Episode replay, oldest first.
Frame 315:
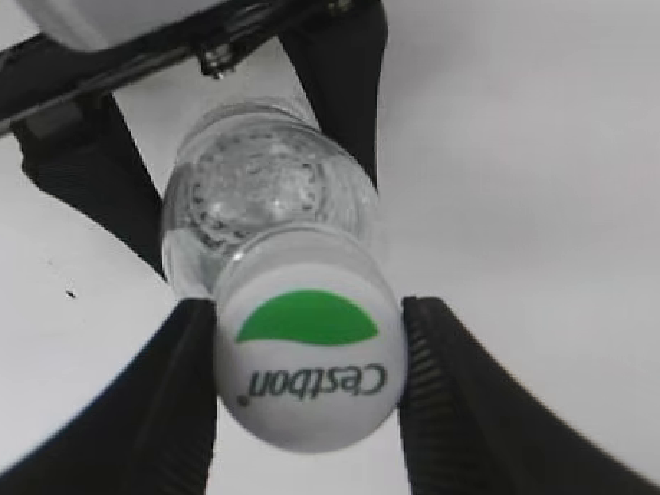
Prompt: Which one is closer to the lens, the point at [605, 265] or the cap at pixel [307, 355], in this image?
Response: The cap at pixel [307, 355].

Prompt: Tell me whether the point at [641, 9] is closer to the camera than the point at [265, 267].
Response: No.

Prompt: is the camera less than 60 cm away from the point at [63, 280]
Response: Yes.

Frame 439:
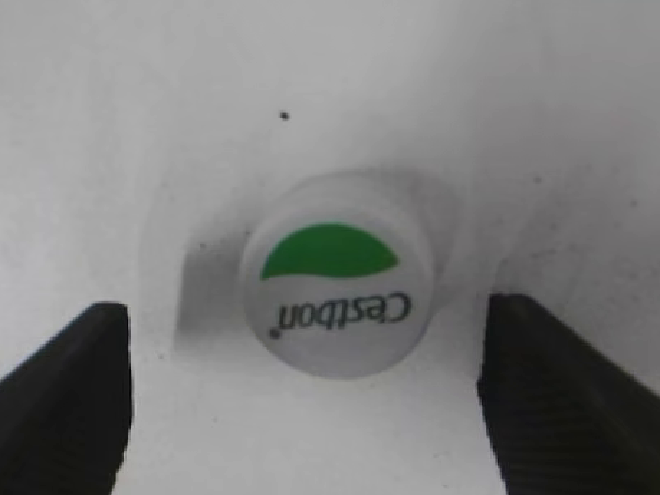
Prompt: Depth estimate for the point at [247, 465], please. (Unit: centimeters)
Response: 13.5 cm.

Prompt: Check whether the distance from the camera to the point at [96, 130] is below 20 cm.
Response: Yes.

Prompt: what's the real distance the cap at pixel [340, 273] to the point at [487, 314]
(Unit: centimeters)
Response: 2.7 cm.

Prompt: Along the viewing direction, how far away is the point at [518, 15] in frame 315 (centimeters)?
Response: 28.1 cm.

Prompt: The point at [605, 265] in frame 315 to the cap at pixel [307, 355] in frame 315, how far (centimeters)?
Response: 23.9 cm.

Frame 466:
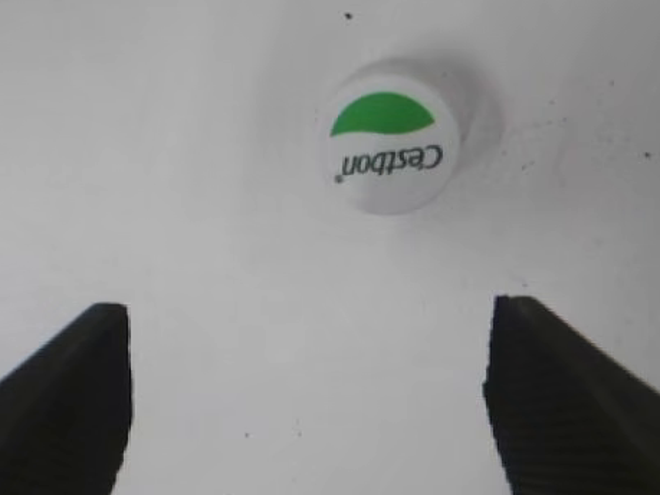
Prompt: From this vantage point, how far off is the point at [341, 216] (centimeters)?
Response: 16.2 cm.

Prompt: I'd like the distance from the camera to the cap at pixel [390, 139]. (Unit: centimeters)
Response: 14.6 cm.

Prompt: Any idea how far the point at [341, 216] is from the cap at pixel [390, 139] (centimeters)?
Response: 2.4 cm.

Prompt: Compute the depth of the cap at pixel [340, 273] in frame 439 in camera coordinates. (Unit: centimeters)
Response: 11.0 cm.

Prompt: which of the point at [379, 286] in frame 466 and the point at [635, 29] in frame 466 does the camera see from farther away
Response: The point at [379, 286] in frame 466.

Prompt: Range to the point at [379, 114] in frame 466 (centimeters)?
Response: 14.5 cm.

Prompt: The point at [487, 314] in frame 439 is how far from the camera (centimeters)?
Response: 11.8 cm.

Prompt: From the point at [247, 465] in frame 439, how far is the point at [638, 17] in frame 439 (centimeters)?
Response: 10.1 cm.

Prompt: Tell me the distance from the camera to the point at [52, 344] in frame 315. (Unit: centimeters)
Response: 28.1 cm.

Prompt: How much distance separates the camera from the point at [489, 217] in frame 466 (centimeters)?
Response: 15.6 cm.

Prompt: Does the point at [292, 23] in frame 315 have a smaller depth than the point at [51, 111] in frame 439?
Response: No.

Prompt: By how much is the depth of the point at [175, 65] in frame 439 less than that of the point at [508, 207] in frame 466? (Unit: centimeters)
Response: 4.5 cm.

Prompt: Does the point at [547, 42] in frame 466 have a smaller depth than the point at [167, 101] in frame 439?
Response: No.

